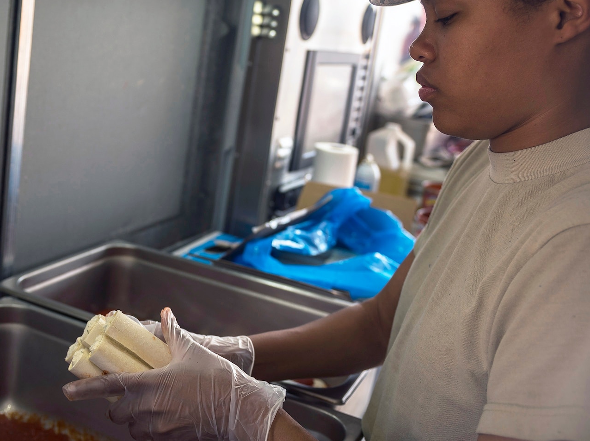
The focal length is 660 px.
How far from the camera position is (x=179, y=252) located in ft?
8.09

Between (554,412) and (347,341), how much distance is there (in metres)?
0.71

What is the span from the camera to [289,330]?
1400 mm

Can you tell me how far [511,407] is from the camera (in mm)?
749

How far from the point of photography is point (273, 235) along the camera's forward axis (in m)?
2.45

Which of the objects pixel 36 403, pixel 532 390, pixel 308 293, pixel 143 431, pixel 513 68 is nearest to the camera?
pixel 532 390

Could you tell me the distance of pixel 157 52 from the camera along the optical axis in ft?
7.47

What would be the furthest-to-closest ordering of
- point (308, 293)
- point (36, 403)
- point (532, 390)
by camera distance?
point (308, 293) → point (36, 403) → point (532, 390)

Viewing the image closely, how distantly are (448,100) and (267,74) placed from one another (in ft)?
5.94

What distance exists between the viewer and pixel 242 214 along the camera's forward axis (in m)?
2.81

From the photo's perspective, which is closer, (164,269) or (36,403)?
(36,403)

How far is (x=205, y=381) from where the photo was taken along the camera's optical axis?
1.03 metres

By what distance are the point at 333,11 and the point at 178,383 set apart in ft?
7.45

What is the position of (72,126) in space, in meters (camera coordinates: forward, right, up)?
(1.98, -0.68, 0.29)

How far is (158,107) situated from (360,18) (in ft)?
4.43

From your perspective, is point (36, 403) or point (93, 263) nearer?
point (36, 403)

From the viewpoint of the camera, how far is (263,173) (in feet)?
8.95

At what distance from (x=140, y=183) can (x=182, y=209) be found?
34 centimetres

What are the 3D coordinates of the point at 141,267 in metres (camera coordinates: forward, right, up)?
(2.15, -0.50, -0.15)

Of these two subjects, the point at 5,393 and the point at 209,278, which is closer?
the point at 5,393

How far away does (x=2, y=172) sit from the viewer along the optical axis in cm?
172

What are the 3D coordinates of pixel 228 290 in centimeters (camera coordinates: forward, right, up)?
(205, -21, -22)

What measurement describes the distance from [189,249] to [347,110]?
4.51 feet
